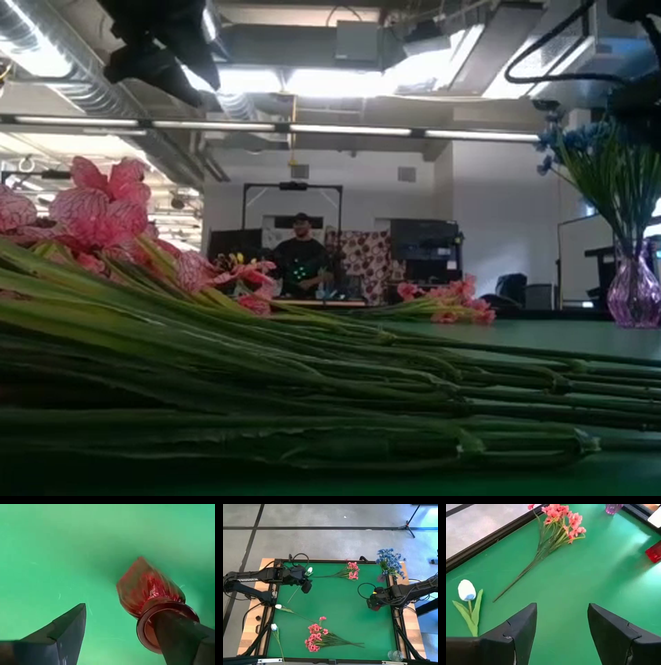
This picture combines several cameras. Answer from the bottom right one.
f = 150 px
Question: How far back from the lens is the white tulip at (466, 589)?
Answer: ~32 cm

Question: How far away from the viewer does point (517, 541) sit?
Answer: ~42 cm

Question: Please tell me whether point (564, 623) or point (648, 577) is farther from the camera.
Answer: Point (648, 577)

